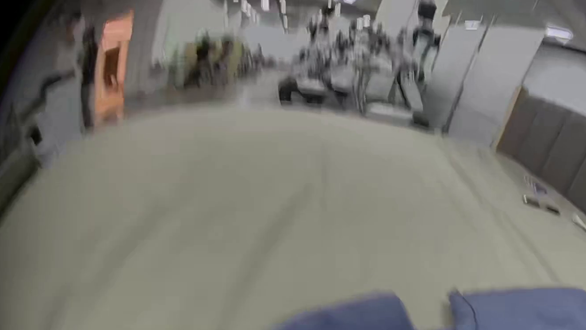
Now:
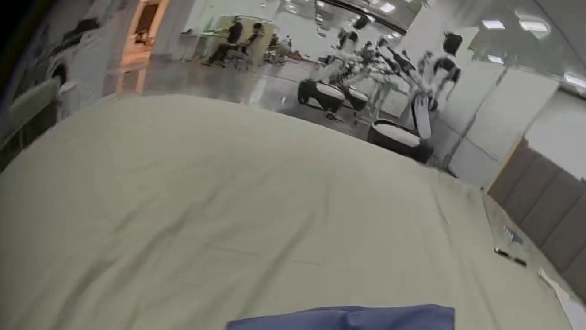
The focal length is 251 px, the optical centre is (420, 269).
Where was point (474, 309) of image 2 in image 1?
[527, 261]
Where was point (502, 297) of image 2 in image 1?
[549, 245]
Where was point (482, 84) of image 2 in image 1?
[464, 53]
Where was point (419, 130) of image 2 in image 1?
[411, 104]
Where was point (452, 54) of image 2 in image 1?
[430, 20]
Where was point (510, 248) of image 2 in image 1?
[538, 197]
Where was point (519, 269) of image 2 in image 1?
[554, 218]
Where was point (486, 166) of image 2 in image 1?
[486, 128]
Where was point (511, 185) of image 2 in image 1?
[519, 137]
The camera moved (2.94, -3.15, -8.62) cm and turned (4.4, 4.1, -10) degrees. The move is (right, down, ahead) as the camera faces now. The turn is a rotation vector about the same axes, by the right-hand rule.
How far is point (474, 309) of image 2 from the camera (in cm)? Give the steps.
In image 1: (527, 261)
Lens distortion: too large to triangulate
Depth ≈ 43.0 cm
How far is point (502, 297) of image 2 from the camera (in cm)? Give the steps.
In image 1: (549, 245)
Lens distortion: too large to triangulate
Depth ≈ 52.4 cm
